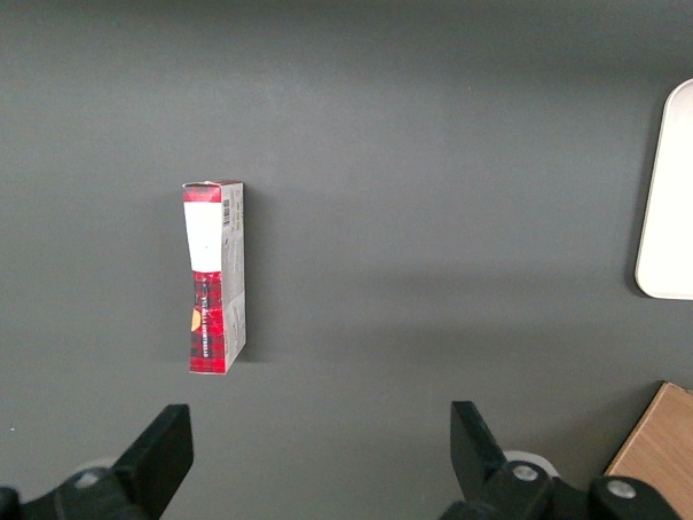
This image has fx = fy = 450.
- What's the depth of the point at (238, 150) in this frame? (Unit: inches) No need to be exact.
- roughly 21 inches
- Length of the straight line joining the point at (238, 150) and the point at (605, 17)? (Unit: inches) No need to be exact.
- roughly 17 inches
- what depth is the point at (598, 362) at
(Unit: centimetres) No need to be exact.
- roughly 57 centimetres
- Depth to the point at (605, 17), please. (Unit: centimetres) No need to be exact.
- roughly 49 centimetres
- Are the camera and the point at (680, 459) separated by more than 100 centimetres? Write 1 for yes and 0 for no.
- 0
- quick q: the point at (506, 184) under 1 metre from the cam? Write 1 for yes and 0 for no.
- 1
